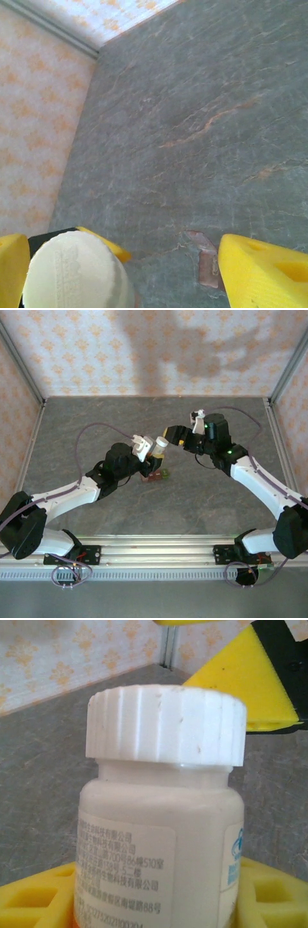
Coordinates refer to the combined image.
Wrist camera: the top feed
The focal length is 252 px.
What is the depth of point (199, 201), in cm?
35.1
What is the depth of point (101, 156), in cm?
58.8
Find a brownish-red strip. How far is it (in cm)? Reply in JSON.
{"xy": [207, 259], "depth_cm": 29.7}
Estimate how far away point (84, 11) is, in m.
0.654
